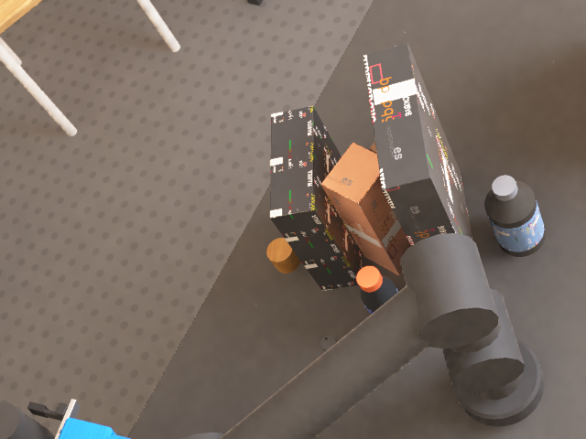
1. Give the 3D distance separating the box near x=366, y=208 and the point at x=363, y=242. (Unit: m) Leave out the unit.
0.13
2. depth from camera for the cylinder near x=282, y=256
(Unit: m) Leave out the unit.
1.57
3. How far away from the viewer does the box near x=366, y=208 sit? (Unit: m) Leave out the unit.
1.39
